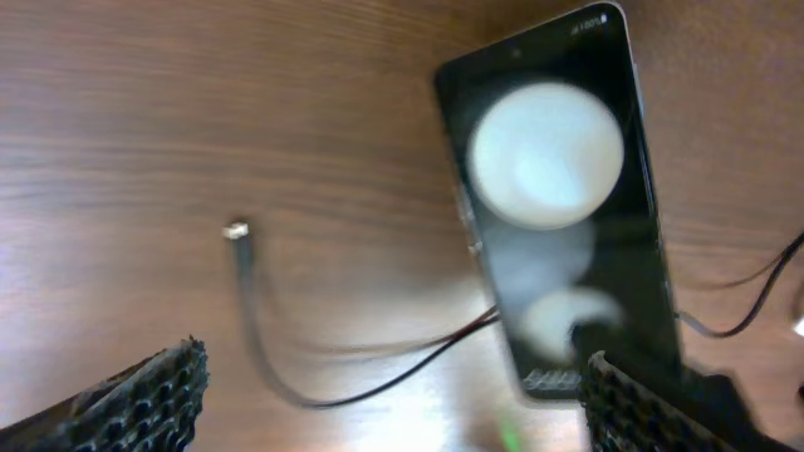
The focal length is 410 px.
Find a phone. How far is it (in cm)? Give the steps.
Pixel: (587, 259)
Opposite edges: (465, 224), (652, 187)
Apparent size = √((652 - 465)² + (224 - 187)²) = 191 px
Real size ≈ 7.1 cm
Depth = focal length · real size / apparent size = 410 · 7.1 / 191 = 15.2 cm
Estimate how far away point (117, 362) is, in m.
0.251
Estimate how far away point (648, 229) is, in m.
0.154
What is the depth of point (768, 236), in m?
0.311
